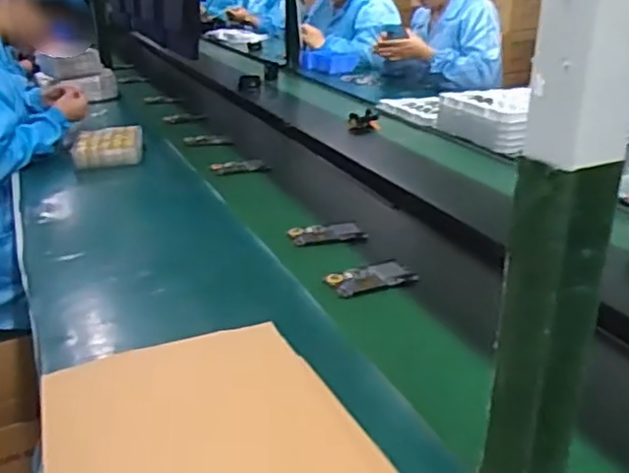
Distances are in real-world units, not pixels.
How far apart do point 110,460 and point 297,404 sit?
187 mm

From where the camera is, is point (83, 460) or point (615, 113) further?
point (83, 460)

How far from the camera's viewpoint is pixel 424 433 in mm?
616

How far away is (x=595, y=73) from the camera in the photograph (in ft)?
1.153

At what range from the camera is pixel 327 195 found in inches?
48.55

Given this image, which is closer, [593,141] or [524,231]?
[593,141]

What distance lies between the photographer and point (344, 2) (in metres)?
2.695

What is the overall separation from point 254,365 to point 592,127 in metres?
0.451

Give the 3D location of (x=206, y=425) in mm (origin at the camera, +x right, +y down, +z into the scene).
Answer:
(-102, 176, 619)

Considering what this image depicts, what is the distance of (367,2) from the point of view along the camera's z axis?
2497 millimetres

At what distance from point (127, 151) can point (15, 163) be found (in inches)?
9.15

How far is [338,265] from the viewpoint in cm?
96.2

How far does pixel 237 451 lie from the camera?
597mm

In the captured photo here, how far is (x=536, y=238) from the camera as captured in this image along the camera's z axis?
397mm

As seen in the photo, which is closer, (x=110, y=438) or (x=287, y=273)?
(x=110, y=438)

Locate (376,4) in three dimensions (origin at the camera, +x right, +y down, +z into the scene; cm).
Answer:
(23.7, -89.0, 249.1)

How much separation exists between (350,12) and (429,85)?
22.52 inches

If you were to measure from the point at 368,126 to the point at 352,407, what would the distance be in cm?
112.3

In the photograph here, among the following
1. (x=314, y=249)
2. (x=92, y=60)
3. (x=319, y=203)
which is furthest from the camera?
(x=92, y=60)

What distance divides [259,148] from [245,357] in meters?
0.918

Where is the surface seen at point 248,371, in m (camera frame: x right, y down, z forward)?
(-0.070, 0.141, 0.698)

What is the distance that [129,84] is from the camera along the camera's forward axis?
2194 mm

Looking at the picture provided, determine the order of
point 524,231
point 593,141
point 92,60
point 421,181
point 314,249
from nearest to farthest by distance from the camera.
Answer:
point 593,141, point 524,231, point 314,249, point 421,181, point 92,60
